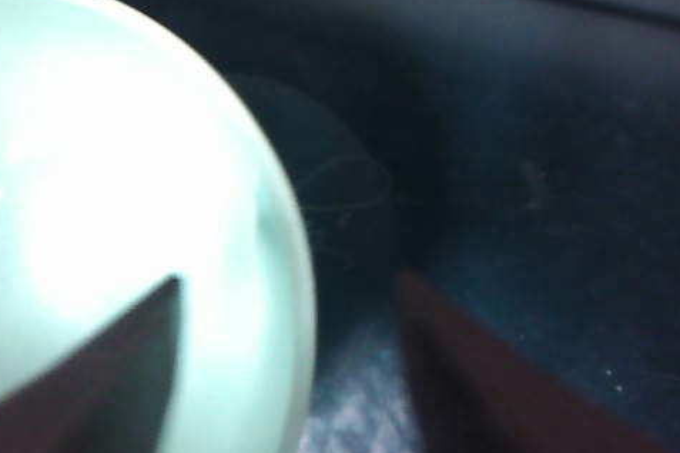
How far is the bowl near <32, 227> from the end effector fingertips?
Answer:
3.1 inches
How long is a straight line from the fingertips to the tray near <502, 143>?
Answer:
2.3 inches
